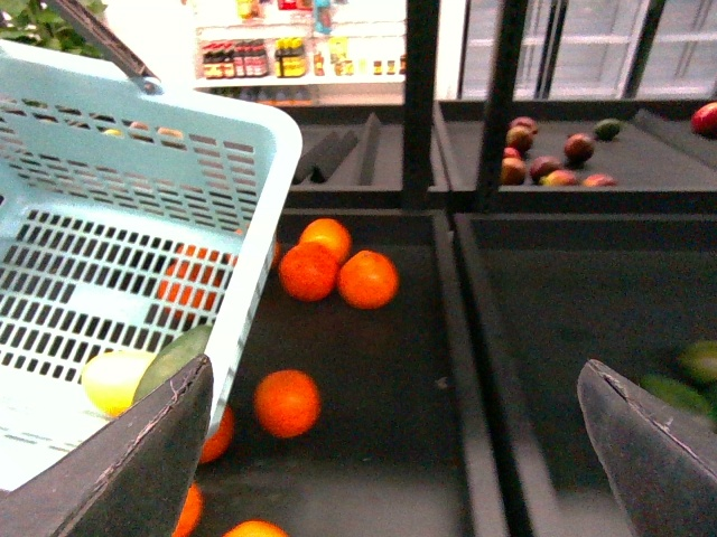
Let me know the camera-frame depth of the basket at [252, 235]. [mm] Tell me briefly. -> Maybe 305 mm.
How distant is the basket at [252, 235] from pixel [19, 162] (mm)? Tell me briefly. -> About 324 mm apart.
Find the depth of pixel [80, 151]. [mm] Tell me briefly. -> 416 mm, roughly.
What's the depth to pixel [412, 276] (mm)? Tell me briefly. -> Somewhere near 791 mm.
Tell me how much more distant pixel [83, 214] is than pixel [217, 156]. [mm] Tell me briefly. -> The gap is 79 mm.
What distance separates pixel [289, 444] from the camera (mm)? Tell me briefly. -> Maybe 516 mm.
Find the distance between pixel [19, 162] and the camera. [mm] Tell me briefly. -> 453 mm or so.
